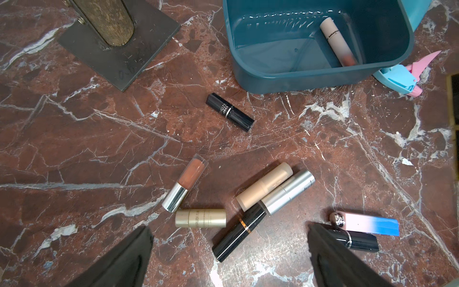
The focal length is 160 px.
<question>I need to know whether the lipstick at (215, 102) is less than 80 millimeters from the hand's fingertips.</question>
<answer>No.</answer>
